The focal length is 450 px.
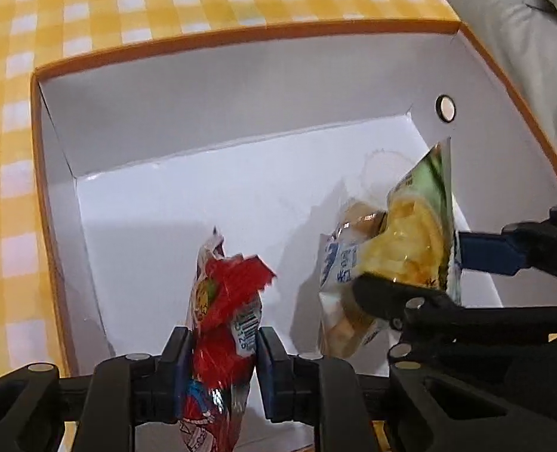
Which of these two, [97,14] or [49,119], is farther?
[97,14]

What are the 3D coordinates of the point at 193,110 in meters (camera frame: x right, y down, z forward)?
(-0.055, -0.076, 0.281)

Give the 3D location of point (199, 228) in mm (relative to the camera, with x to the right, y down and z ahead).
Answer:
(-54, 1, 301)

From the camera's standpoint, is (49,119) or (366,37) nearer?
(49,119)

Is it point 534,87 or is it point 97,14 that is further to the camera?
point 534,87

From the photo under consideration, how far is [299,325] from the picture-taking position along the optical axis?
28.6 cm

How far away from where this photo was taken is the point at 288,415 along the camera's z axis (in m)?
0.101

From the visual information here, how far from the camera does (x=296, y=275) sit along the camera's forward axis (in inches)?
11.84

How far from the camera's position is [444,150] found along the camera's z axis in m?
0.202

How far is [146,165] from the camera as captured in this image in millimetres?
311

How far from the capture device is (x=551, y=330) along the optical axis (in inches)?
4.31

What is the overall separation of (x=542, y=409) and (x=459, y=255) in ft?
0.357

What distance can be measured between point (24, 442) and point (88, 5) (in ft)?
1.428

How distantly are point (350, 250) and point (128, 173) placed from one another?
0.591 feet

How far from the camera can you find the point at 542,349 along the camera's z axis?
0.101 m

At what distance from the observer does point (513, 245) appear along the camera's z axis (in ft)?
0.567

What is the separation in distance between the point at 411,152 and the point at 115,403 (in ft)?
1.111

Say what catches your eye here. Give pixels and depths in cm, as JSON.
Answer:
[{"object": "red snack packet", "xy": [225, 310], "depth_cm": 13.2}, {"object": "bread packet", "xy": [339, 276], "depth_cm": 20.2}, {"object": "chip packet", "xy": [412, 241], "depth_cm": 18.5}]
